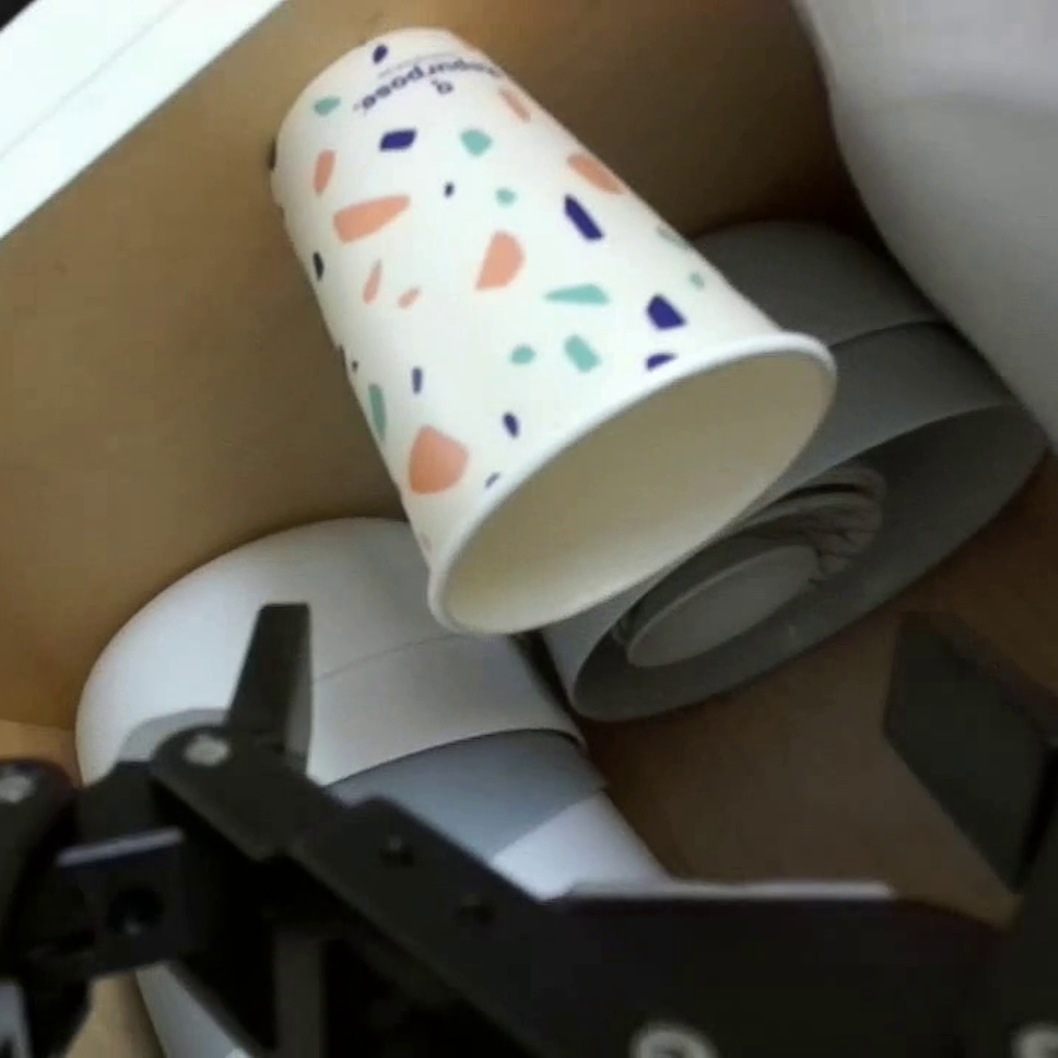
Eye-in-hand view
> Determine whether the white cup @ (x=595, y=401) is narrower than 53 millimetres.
no
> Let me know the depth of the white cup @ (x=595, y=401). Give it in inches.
6.7
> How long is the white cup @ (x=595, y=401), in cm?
12.3
